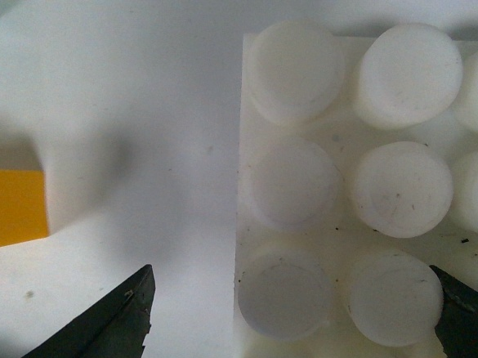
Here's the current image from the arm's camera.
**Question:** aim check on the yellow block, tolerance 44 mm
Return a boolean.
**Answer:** false

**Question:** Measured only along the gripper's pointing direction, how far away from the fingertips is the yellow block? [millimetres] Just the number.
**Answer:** 39

